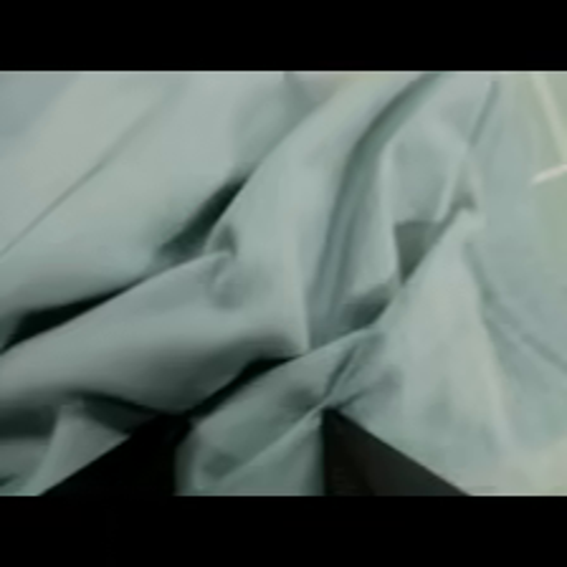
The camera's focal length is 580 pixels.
- Give me the range from the camera to pixel <396, 477>. No need to be exact.
- 6 inches
